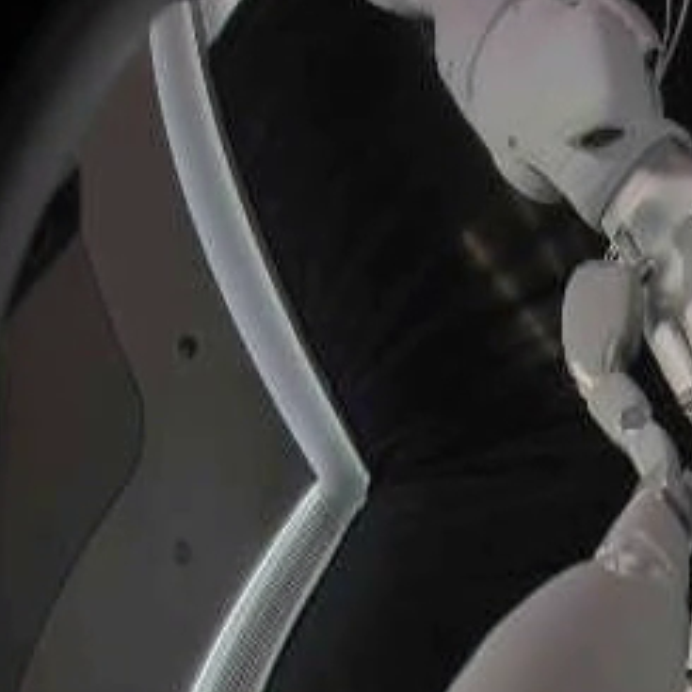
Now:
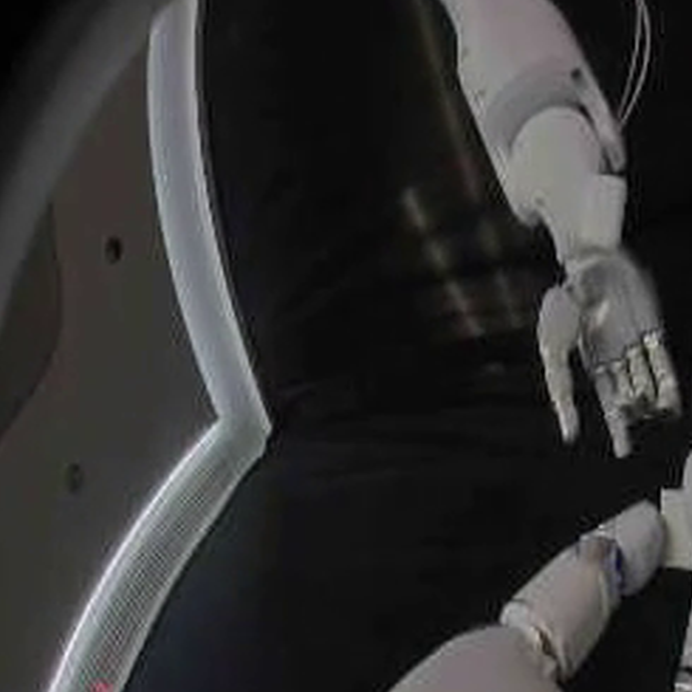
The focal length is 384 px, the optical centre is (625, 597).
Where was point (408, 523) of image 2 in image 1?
[507, 553]
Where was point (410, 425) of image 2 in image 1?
[502, 454]
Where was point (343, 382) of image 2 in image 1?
[432, 424]
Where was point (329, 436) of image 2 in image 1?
[425, 477]
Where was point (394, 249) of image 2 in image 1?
[461, 291]
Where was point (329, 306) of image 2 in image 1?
[408, 356]
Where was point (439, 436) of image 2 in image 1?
[531, 462]
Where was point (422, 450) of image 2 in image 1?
[516, 478]
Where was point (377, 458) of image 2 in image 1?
[472, 492]
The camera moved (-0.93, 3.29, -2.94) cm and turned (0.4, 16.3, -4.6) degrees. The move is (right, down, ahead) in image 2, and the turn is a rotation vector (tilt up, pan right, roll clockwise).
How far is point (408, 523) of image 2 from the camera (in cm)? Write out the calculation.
Match in image 1: (507, 553)
Lens distortion: too large to triangulate
Depth by eye ≈ 99.2 cm
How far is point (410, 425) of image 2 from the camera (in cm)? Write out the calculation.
Match in image 1: (502, 454)
Lens distortion: too large to triangulate
Depth by eye ≈ 123.8 cm
